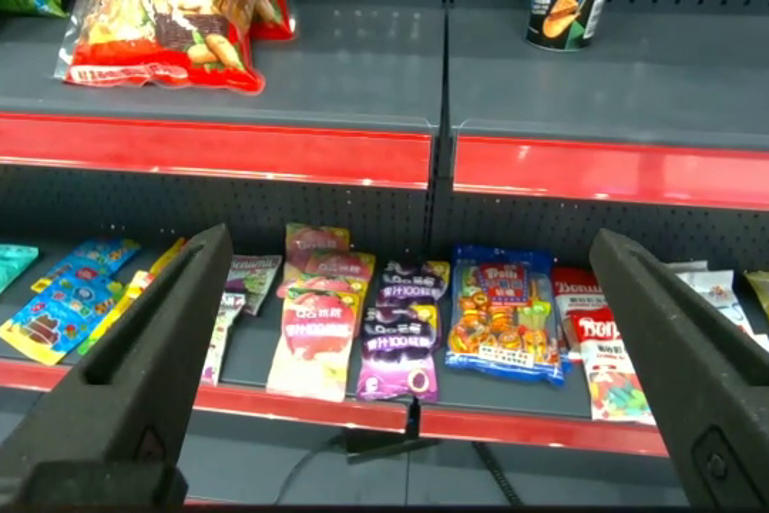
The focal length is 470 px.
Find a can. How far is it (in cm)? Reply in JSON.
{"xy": [571, 20], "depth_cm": 43.4}
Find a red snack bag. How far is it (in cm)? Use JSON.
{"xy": [173, 43], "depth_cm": 39.2}
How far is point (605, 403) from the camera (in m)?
0.619
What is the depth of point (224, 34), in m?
0.390
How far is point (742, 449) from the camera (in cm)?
7.9
